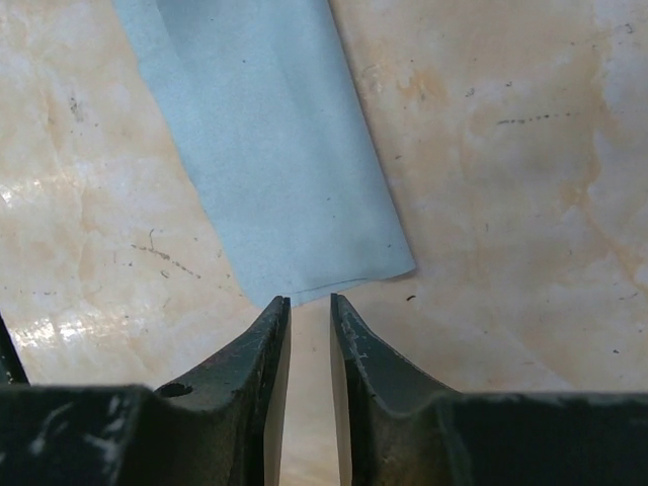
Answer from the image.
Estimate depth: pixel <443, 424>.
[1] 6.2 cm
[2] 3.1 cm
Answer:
2
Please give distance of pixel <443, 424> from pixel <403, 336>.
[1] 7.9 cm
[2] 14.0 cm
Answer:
2
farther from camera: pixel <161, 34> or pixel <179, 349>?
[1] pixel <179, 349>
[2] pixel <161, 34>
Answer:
1
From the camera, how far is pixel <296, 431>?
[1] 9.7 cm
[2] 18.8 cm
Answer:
2
